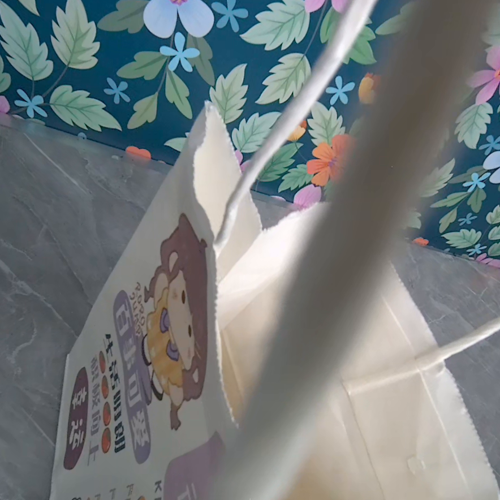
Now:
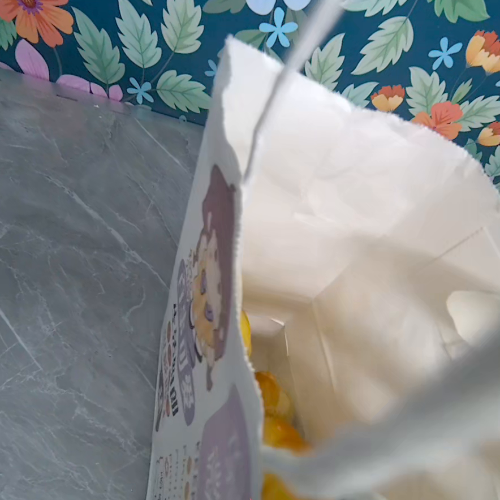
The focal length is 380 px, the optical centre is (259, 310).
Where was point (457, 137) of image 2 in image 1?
[354, 166]
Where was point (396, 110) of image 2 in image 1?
[300, 140]
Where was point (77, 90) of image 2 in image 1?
out of view
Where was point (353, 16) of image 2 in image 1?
[254, 48]
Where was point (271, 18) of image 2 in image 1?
[171, 42]
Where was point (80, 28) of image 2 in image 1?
out of view
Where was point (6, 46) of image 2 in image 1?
out of view
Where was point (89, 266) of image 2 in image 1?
out of view
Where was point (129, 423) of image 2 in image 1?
[15, 480]
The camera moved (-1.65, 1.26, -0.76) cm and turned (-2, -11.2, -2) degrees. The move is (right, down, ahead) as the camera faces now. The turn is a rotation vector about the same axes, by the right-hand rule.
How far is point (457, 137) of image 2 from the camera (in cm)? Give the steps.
In image 1: (354, 166)
Lens distortion: small, but non-square pixels can throw off triangulation
Estimated depth ≈ 50.8 cm
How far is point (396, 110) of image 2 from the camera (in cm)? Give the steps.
In image 1: (300, 140)
Lens distortion: small, but non-square pixels can throw off triangulation
Estimated depth ≈ 48.0 cm
